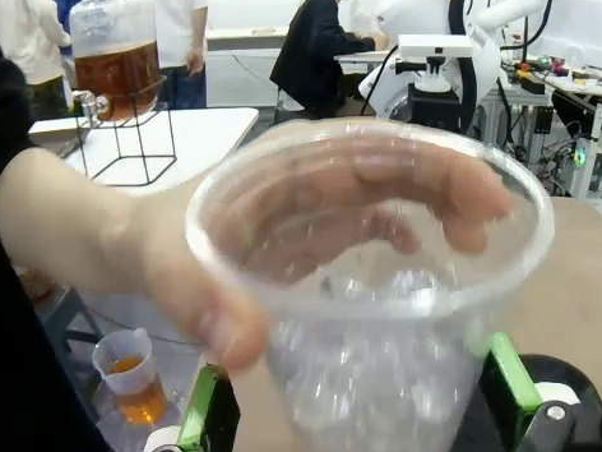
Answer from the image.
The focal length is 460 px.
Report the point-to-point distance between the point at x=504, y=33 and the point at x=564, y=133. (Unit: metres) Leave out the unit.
0.71

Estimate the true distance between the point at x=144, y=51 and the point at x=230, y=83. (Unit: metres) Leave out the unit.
3.11

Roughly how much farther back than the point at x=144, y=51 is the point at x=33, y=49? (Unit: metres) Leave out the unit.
1.00

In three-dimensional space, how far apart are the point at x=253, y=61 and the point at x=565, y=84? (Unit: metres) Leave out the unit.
2.42

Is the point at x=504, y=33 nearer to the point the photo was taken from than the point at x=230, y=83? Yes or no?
yes

